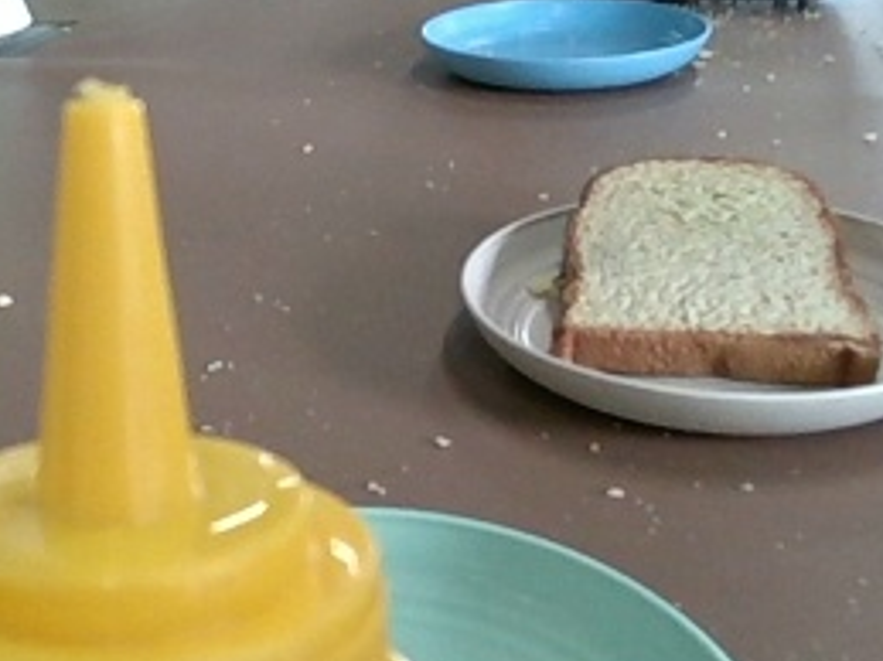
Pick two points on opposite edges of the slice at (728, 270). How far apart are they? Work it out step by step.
True span: about 10.7 cm
Edges: (565, 259), (851, 279)
Span in pixels = sqrt((851 - 565)^2 + (279 - 259)^2) = 287 px
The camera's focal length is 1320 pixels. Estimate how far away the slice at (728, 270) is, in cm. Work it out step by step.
Distance from the camera = focal length * true span / span in pixels = 1320 * 10.7 / 287 = 49.2 cm
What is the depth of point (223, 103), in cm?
88.7
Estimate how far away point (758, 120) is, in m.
0.785
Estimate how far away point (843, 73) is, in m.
0.869
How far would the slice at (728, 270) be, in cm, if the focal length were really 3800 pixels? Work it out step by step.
Distance from the camera = focal length * true span / span in pixels = 3800 * 10.7 / 287 = 141.7 cm
